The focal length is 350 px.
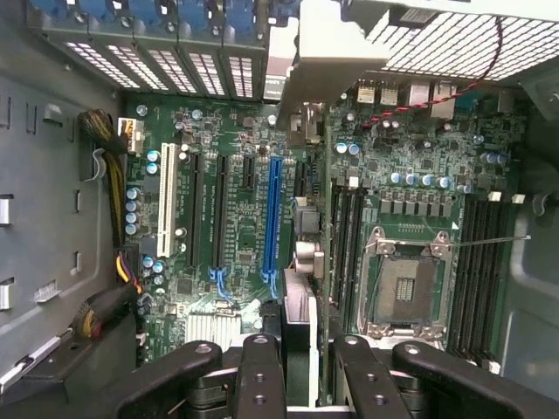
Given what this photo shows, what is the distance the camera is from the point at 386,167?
0.279 meters

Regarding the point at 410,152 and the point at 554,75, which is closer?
the point at 554,75

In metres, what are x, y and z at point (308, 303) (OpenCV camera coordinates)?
(0.011, 0.032, 0.125)

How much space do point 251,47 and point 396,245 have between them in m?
0.195

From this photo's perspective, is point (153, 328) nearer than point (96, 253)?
No

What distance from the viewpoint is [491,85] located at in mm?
247

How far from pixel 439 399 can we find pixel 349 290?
0.190 meters

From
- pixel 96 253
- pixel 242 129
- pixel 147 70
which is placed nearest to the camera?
pixel 147 70

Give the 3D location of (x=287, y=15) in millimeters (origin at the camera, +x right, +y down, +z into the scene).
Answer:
(4, -90, 154)

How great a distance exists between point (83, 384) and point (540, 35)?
28.5 centimetres

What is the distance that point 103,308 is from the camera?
20.8cm

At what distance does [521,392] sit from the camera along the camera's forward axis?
80 millimetres

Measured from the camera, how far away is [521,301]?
0.920 ft

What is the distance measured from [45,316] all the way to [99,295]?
0.104 ft

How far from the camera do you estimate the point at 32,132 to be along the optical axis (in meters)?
0.164

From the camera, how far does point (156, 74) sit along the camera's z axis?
213 mm

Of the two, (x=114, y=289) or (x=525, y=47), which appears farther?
(x=114, y=289)

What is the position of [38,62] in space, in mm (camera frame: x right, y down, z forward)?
(-116, -73, 164)

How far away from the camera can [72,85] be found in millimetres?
194

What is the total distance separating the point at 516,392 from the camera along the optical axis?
3.17 inches

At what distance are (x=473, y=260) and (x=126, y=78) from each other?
29.9 cm

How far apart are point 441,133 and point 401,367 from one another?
228 millimetres

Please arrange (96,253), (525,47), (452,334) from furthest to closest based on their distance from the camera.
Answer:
(452,334) > (96,253) > (525,47)
